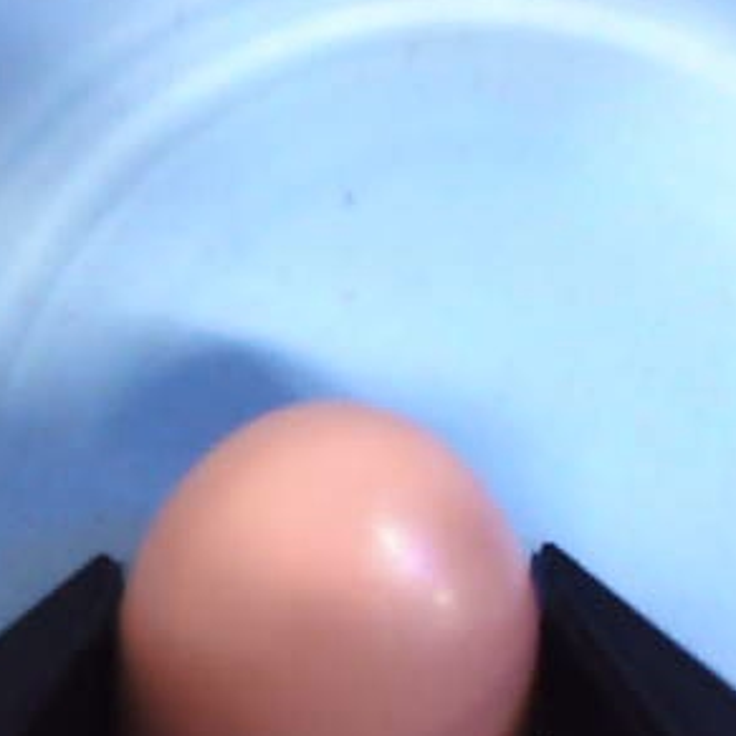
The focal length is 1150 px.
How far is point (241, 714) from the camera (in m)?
0.100
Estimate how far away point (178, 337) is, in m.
0.167
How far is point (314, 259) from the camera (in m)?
0.172
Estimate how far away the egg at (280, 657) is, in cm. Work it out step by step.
Real size ≈ 3.9 cm
Opposite edges: (120, 657), (537, 657)
Size in pixels = 537 - 120 = 417 px
Depth = focal length * real size / size in pixels = 1150 * 3.9 / 417 = 10.8 cm
